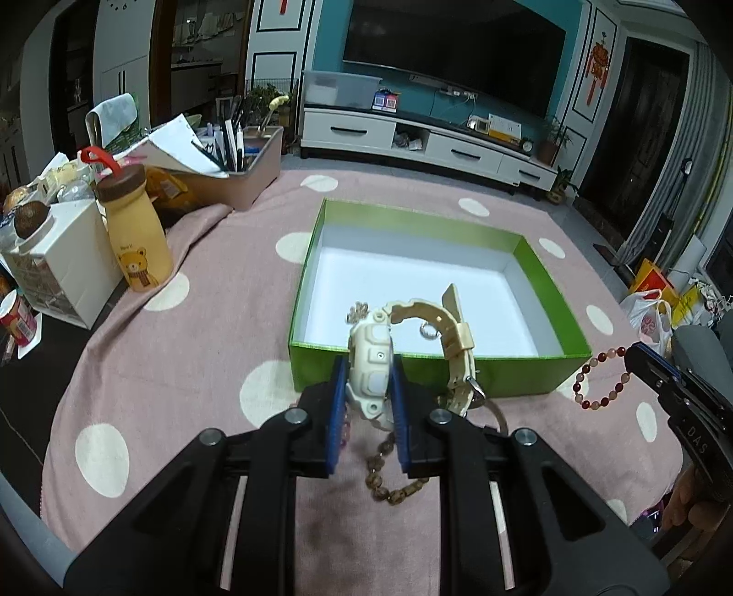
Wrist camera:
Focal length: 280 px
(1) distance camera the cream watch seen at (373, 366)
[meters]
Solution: approx. 0.1 metres
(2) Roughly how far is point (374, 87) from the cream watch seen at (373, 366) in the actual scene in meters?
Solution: approx. 1.8 metres
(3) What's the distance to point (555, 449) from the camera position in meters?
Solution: approx. 0.2 metres
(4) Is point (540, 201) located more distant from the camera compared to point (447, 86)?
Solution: yep
